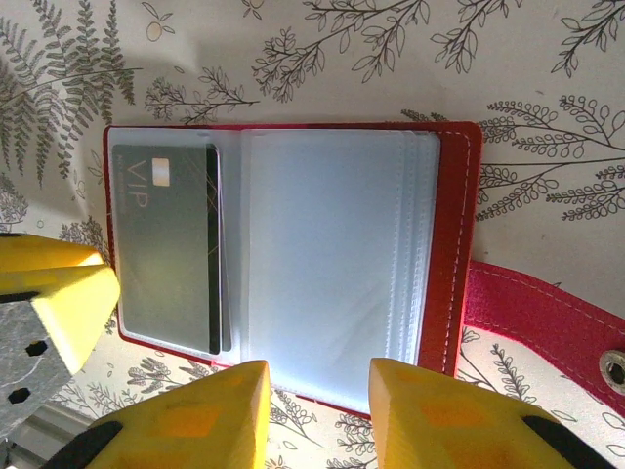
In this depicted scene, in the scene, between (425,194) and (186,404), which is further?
(425,194)

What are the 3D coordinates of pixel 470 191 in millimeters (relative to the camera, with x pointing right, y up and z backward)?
(46, 12, -112)

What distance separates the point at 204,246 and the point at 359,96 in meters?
0.081

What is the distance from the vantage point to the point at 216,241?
5.87 inches

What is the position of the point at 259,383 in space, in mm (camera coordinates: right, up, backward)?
(-12, -31, -79)

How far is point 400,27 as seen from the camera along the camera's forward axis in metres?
0.119

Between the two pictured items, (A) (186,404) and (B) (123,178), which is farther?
(B) (123,178)

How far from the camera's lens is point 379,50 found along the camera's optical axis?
0.123m

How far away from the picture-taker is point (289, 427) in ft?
0.527

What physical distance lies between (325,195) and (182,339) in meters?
0.092

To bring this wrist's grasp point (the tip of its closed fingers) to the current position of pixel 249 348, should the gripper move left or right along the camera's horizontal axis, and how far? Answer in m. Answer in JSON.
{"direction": "left", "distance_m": 0.027}

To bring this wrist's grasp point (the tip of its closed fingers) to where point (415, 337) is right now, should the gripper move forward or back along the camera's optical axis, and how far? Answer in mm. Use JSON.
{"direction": "forward", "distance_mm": 29}

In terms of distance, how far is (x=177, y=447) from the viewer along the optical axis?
0.192 ft

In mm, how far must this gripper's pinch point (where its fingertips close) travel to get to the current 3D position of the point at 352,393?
46

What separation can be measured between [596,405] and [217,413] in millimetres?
111

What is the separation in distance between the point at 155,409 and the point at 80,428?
214 mm

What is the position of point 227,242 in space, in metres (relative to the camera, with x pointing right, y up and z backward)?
(-0.035, -0.003, -0.151)

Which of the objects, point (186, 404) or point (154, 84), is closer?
point (186, 404)

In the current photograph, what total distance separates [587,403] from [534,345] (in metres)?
0.022

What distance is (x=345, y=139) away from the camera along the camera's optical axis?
12.3cm

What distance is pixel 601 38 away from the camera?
0.099 meters

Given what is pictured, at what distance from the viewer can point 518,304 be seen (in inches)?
4.49

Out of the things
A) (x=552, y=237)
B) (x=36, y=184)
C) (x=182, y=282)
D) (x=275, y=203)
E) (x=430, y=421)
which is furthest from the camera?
(x=36, y=184)

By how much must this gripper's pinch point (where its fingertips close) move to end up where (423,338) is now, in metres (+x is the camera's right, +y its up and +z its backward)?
(0.033, 0.002, -0.029)

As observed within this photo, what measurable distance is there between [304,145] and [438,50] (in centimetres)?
5.1

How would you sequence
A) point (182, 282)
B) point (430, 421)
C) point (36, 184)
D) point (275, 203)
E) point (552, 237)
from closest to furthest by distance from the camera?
point (430, 421) → point (552, 237) → point (275, 203) → point (182, 282) → point (36, 184)

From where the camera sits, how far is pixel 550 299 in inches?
4.33
